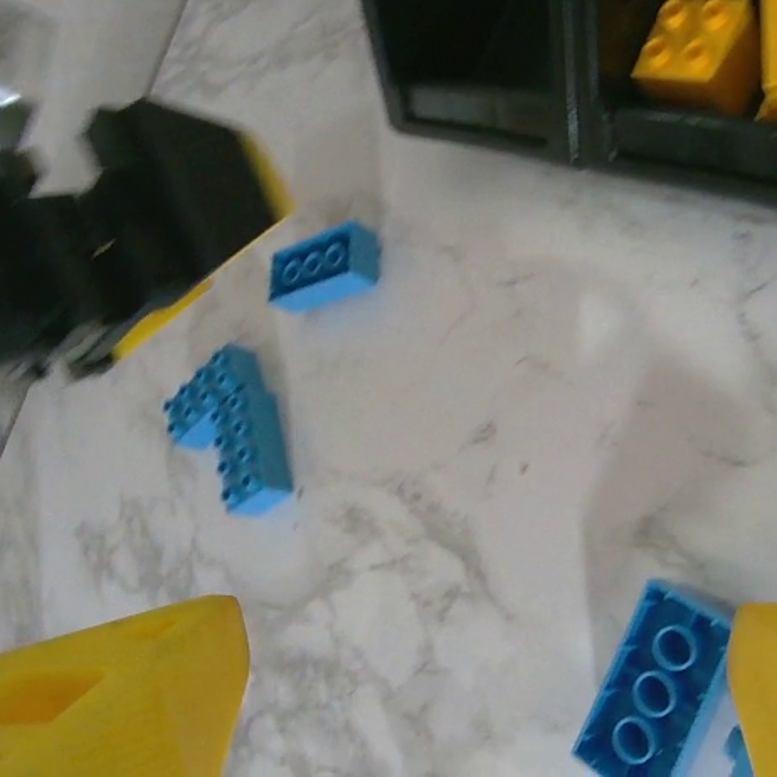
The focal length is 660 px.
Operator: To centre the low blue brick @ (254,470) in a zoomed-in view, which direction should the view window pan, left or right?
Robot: Left
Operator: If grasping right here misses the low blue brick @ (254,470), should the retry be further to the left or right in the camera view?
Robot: Left
